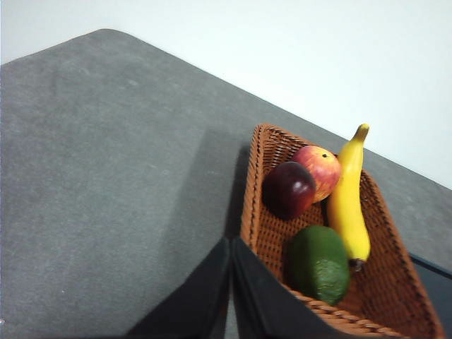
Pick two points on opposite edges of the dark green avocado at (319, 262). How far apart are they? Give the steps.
Real size ≈ 6.3 cm
Edges: (286, 249), (349, 274)
Apparent size = √((349 - 286)² + (274 - 249)²) = 68 px
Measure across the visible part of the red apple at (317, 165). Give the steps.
Real size ≈ 7.0 cm
Edges: (308, 145), (330, 193)
Apparent size = √((330 - 308)² + (193 - 145)²) = 53 px
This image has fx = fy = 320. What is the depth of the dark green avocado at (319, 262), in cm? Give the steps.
Distance from the camera = focal length × real size / apparent size = 320 × 6.3 / 68 = 29.6 cm
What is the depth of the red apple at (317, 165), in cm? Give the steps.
Distance from the camera = focal length × real size / apparent size = 320 × 7.0 / 53 = 42.3 cm
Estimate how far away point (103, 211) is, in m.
0.305
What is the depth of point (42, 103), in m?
0.390
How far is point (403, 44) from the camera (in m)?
0.655
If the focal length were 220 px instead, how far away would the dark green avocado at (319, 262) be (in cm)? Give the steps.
Distance from the camera = focal length × real size / apparent size = 220 × 6.3 / 68 = 20.4 cm
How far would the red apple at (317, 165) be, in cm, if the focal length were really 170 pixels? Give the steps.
Distance from the camera = focal length × real size / apparent size = 170 × 7.0 / 53 = 22.5 cm
